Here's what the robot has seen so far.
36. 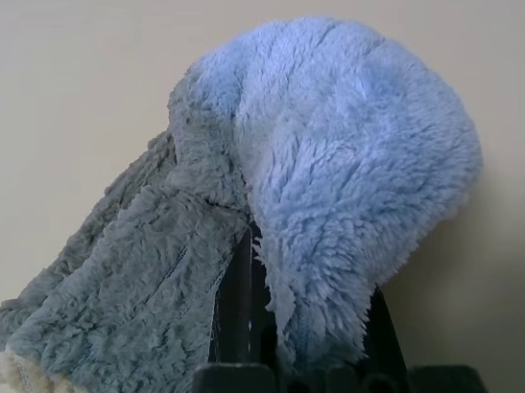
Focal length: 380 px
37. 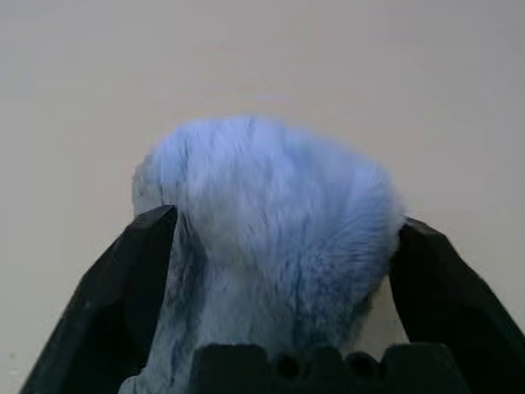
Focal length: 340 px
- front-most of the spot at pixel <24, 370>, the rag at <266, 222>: rag at <266, 222>
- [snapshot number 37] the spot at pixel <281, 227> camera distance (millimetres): 115
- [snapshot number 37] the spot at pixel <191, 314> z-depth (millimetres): 126
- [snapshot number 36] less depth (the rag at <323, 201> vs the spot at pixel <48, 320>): rag at <323, 201>
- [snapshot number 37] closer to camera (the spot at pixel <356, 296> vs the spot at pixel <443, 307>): spot at pixel <443, 307>
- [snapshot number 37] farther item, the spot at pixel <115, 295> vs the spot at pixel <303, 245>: spot at pixel <303, 245>
